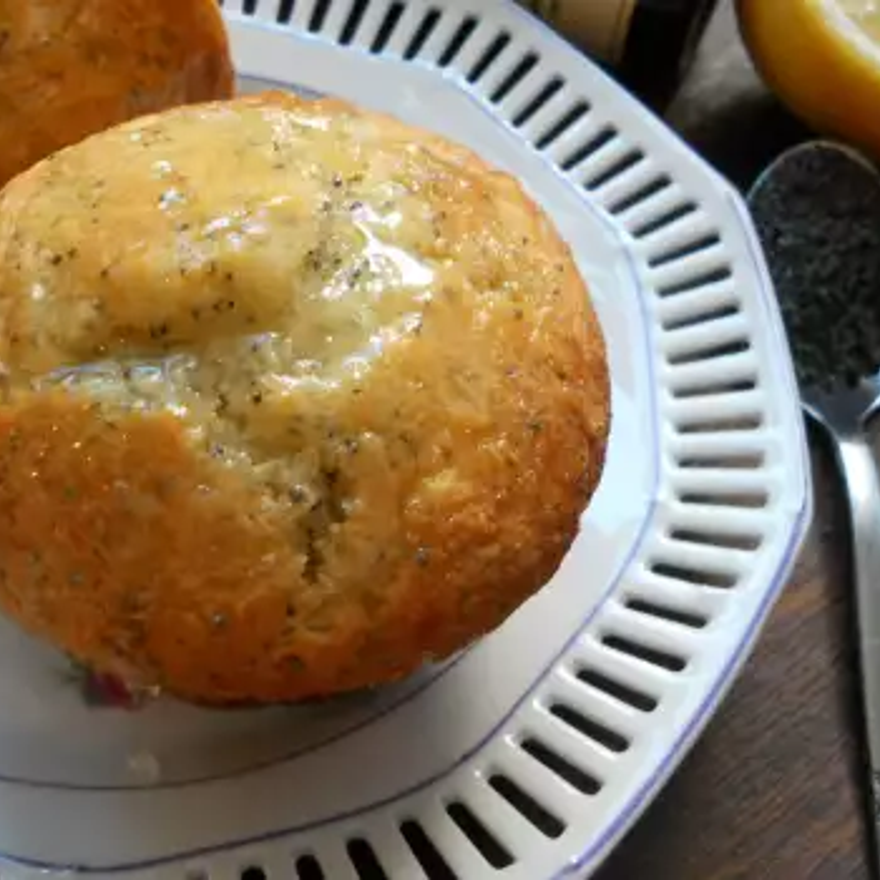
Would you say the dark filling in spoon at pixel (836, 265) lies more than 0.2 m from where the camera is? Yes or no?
yes
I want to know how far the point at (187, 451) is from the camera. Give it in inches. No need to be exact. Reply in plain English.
The point at (187, 451) lies at roughly 9 in from the camera.
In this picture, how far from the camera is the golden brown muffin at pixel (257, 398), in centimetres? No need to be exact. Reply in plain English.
The distance from the camera to the golden brown muffin at pixel (257, 398) is 22 cm.
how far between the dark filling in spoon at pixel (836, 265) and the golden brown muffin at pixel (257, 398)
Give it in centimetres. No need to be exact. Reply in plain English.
Between the dark filling in spoon at pixel (836, 265) and the golden brown muffin at pixel (257, 398), the distance is 12 cm.
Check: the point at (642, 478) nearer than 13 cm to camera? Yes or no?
no
